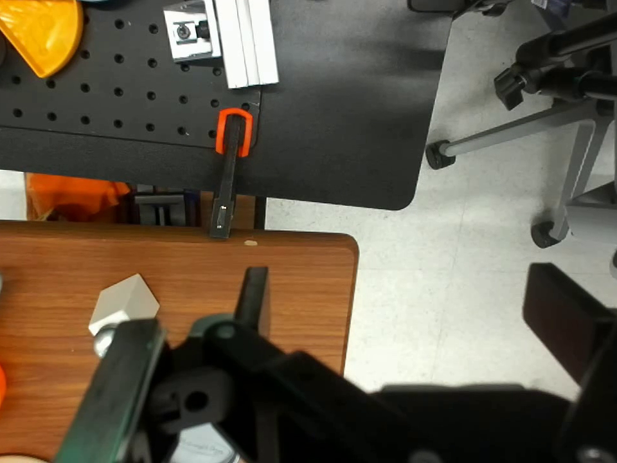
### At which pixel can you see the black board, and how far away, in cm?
[327, 129], 45.5 cm

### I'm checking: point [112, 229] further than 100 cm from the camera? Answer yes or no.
No.

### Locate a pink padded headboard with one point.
There isn't a pink padded headboard in this view.

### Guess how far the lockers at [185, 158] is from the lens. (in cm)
I can't spot any lockers.

